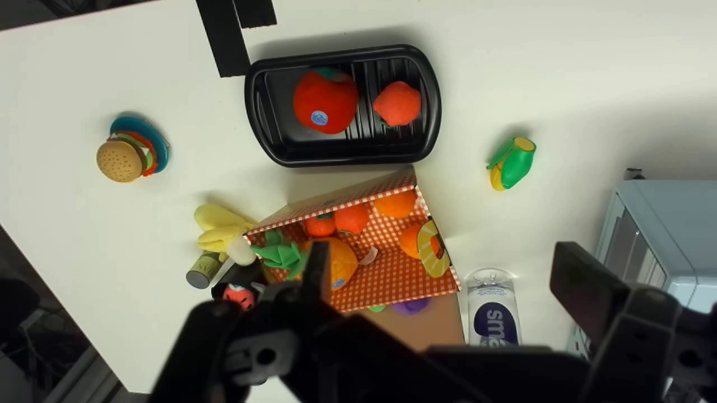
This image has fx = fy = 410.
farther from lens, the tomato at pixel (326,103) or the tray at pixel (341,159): tray
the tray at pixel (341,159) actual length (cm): 26.4
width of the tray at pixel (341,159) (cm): 15.1
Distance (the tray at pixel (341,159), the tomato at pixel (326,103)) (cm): 10.6
